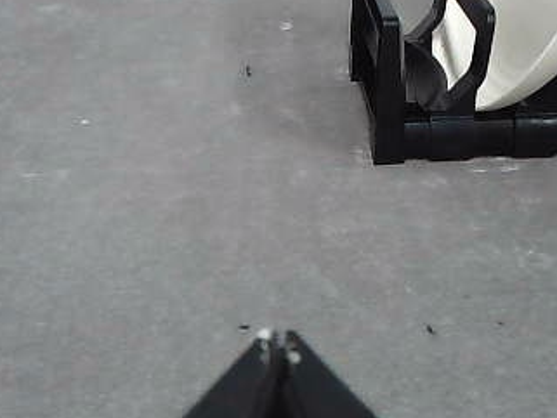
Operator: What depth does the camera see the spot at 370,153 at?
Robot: 0.421 meters
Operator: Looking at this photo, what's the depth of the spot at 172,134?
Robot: 0.443 meters
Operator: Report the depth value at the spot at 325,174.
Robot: 0.404 meters
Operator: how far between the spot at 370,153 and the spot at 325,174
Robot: 0.032 meters
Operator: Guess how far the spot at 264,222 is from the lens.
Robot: 0.369 meters
